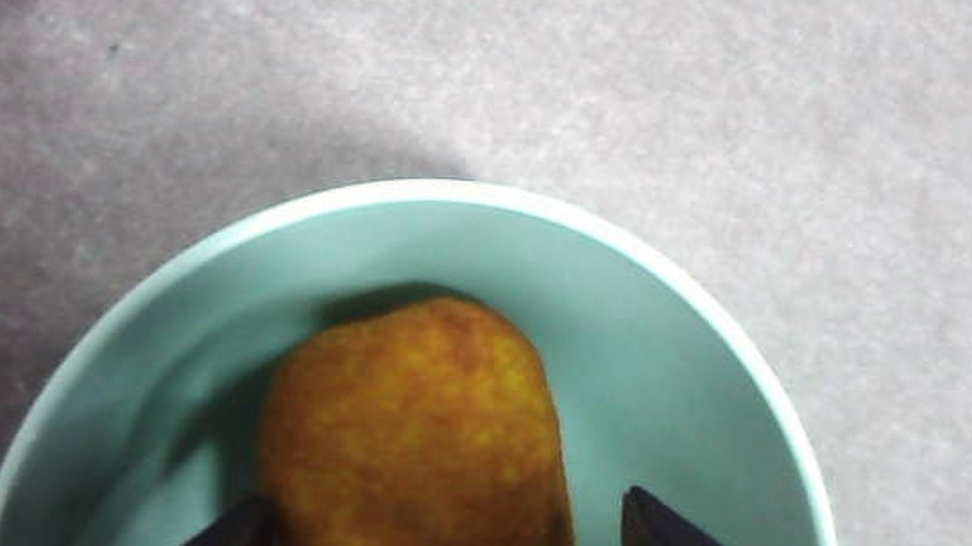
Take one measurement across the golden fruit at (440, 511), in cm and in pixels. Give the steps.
Real size ≈ 4.6 cm
Edges: (277, 515), (569, 508)
Size in pixels = √((569 − 277)² + (515 − 508)²) = 292 px
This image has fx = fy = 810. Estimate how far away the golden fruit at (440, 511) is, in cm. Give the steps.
Distance from the camera = focal length × real size / size in pixels = 810 × 4.6 / 292 = 12.8 cm
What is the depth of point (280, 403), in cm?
13.0
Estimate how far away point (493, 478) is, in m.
0.121
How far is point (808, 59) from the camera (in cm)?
19.4
